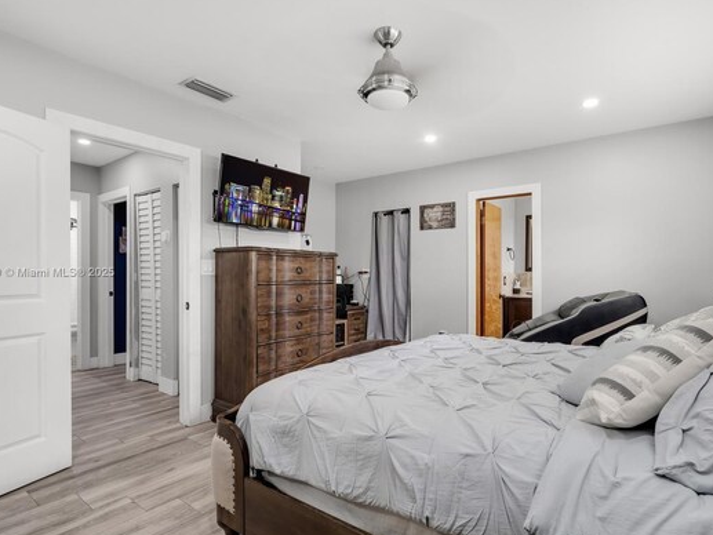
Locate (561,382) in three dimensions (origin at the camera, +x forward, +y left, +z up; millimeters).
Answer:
(1545, -826, -462)

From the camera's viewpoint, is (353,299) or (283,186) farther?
(353,299)

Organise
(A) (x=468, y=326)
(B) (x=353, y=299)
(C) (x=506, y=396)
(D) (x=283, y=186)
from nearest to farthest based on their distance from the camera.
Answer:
1. (C) (x=506, y=396)
2. (D) (x=283, y=186)
3. (A) (x=468, y=326)
4. (B) (x=353, y=299)

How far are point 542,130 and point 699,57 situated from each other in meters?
1.38

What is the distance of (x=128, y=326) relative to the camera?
4.72m

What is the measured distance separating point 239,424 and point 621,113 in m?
3.75

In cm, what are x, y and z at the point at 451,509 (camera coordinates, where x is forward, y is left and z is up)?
(109, -27, -68)

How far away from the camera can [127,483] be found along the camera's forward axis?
234cm

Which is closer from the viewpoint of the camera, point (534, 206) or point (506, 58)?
point (506, 58)

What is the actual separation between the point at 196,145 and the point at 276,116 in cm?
72

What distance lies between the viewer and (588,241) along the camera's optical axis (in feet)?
13.0

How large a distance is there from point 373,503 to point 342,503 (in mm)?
160

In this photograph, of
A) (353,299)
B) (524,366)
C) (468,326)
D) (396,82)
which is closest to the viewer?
(524,366)

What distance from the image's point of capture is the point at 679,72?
2609 mm

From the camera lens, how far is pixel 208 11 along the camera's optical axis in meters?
2.18

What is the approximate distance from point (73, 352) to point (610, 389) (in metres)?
6.67

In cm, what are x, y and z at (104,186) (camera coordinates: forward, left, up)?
(521, 314, 101)

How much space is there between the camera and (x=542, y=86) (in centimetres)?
286

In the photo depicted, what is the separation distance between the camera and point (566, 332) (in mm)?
3254

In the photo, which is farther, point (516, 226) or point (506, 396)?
point (516, 226)

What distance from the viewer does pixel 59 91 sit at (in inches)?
103

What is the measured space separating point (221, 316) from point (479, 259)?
9.95 feet

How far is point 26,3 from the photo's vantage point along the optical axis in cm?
216
